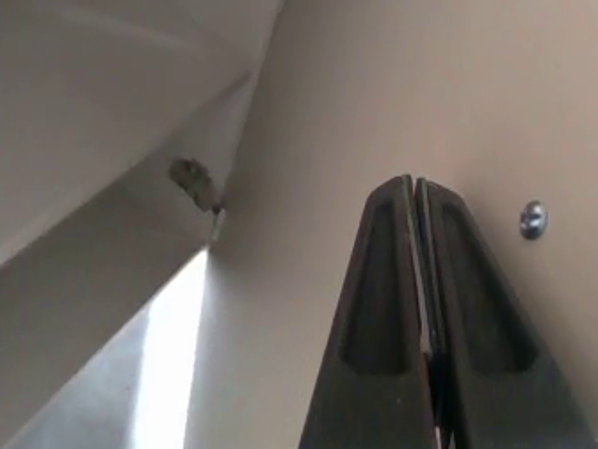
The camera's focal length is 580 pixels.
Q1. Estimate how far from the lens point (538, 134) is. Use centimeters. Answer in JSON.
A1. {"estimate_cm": 11.0}

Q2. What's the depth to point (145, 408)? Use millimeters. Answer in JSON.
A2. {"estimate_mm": 691}

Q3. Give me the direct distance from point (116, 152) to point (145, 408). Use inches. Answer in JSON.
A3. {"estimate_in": 15.3}

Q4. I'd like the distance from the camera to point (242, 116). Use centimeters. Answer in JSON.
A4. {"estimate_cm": 54.1}

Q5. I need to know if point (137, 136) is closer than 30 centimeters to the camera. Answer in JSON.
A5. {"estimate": false}

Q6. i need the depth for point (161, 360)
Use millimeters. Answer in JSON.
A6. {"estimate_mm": 719}

